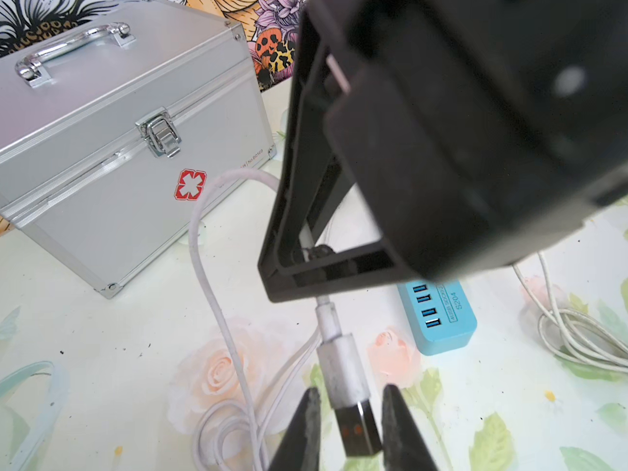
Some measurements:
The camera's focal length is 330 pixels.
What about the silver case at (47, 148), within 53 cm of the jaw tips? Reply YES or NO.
YES

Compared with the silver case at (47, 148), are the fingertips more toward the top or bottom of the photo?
bottom

